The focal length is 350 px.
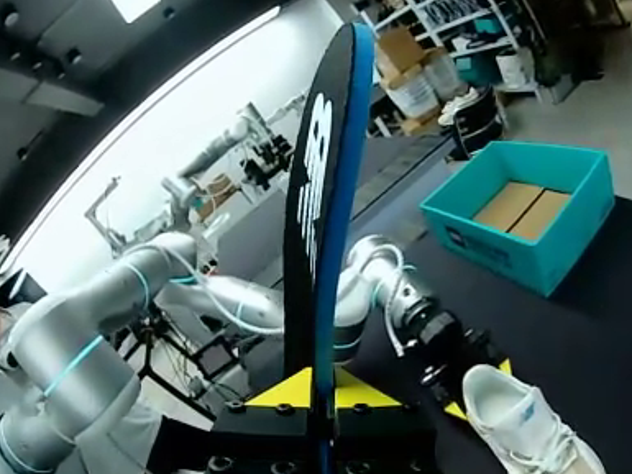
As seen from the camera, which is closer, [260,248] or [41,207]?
[260,248]

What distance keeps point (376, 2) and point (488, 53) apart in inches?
83.70

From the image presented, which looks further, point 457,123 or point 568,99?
point 568,99

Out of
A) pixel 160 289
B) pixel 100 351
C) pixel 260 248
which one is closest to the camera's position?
pixel 100 351

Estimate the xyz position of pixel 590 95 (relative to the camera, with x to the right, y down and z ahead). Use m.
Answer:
(2.471, -1.303, 2.199)

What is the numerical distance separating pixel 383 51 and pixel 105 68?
3.745m

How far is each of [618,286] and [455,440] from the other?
0.393 m

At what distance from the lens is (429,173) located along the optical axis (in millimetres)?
1423

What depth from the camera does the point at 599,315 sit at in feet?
1.396

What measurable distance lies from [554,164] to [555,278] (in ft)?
1.005

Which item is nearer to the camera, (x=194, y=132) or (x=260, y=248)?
(x=260, y=248)

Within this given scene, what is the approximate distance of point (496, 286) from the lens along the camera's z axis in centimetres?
64.7

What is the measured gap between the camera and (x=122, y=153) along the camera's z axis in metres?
4.119

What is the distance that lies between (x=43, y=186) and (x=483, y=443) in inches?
220.02

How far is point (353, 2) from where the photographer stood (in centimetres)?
427.0

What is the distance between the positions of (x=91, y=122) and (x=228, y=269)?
379.1 cm

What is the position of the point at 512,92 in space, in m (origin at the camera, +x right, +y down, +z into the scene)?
(2.209, -1.647, 3.195)

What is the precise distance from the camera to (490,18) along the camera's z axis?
2575 mm

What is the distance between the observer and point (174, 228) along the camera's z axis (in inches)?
67.24

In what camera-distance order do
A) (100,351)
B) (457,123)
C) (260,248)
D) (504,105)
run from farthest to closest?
(504,105) > (260,248) > (457,123) > (100,351)

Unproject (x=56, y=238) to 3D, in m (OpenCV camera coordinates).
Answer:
(-3.884, 0.004, 4.104)

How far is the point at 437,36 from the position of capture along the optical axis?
11.367ft

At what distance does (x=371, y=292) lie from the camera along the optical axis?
61.2 cm
